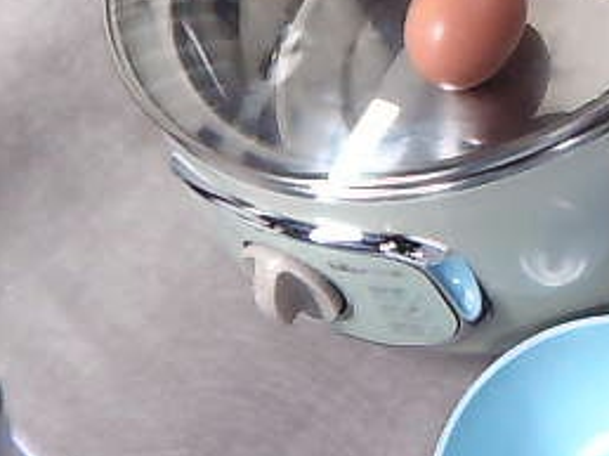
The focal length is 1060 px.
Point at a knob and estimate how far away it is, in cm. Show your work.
Position in the image: (286, 287)
Endpoints: (251, 274), (340, 312)
Size in pixels = √((340 - 251)² + (312 - 274)²) = 97 px
Physical size ≈ 3.2 cm
Depth = focal length · physical size / size in pixels = 1060 · 3.2 / 97 = 35.0 cm
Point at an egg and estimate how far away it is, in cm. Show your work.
Position in the image: (466, 20)
Endpoints: (407, 18), (525, 18)
Size in pixels = 525 - 407 = 118 px
Physical size ≈ 4.6 cm
Depth = focal length · physical size / size in pixels = 1060 · 4.6 / 118 = 41.3 cm
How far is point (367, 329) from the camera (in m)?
0.366
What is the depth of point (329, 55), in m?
0.464
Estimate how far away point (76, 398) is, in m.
0.468
